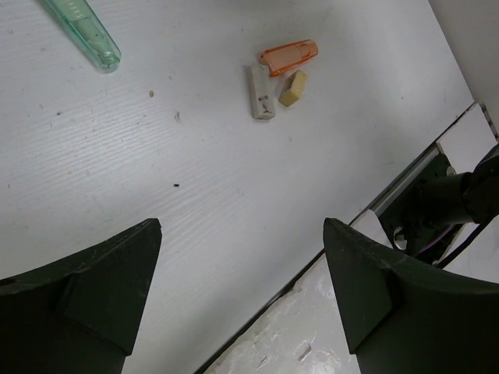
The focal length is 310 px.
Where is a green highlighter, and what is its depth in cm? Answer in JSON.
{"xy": [82, 25], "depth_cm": 22.4}
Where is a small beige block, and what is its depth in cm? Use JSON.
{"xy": [293, 89], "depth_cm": 30.8}
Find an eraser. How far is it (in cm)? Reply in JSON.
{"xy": [260, 89], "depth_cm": 29.9}
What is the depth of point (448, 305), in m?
0.055
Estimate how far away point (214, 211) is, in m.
0.264
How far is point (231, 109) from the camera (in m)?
0.292
